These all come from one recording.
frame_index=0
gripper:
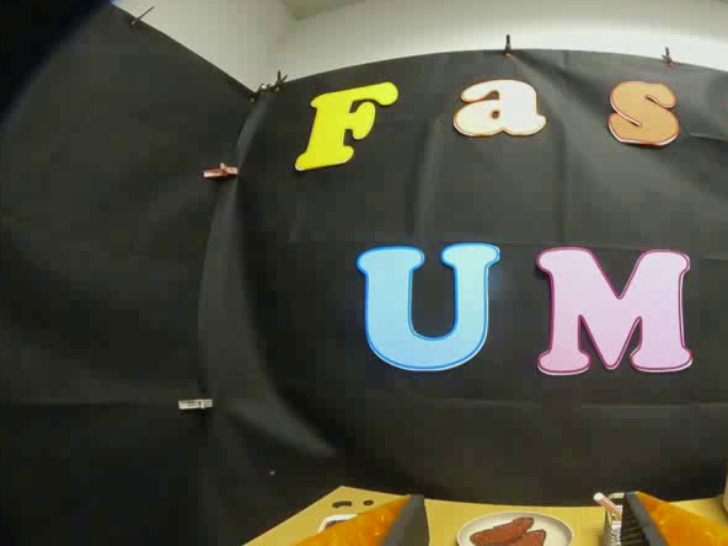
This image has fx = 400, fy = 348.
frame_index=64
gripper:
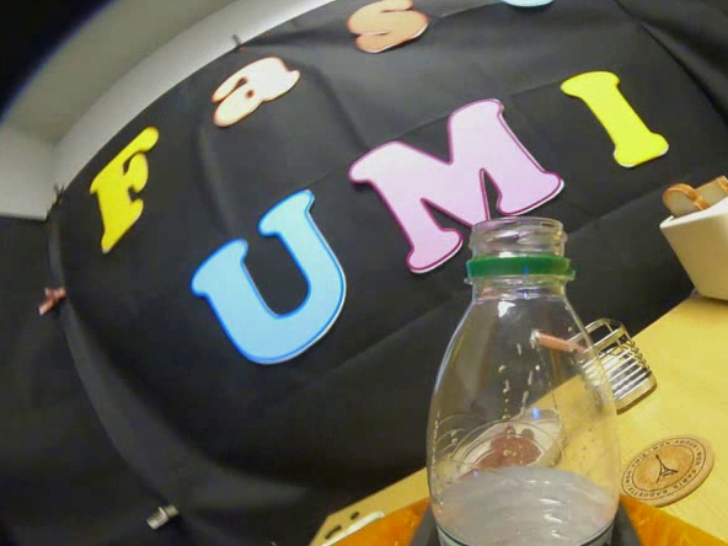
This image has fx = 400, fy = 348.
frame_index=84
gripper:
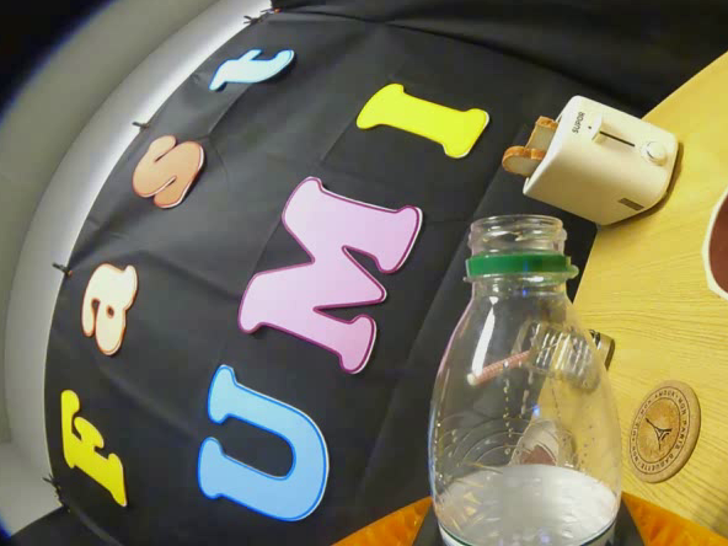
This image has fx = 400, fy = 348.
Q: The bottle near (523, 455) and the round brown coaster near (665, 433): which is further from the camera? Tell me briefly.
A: The round brown coaster is more distant.
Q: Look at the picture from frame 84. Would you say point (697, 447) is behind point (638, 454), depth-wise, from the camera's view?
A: no
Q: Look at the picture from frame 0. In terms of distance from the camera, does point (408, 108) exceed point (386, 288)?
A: yes
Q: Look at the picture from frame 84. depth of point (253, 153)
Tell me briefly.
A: Approximately 0.901 m.
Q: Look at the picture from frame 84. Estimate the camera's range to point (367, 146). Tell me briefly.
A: That's 0.841 m.
